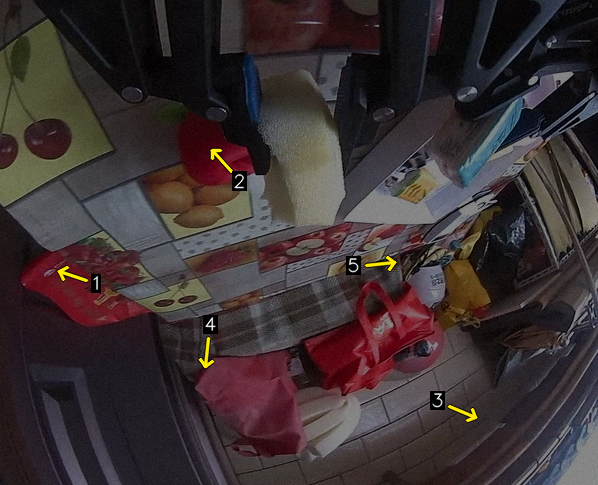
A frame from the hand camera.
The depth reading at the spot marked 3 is 95 cm.
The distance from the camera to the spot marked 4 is 62 cm.
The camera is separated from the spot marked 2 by 16 cm.
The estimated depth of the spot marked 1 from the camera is 41 cm.
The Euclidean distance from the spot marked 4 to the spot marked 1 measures 41 cm.
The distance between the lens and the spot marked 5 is 88 cm.
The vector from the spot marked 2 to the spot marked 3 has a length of 151 cm.
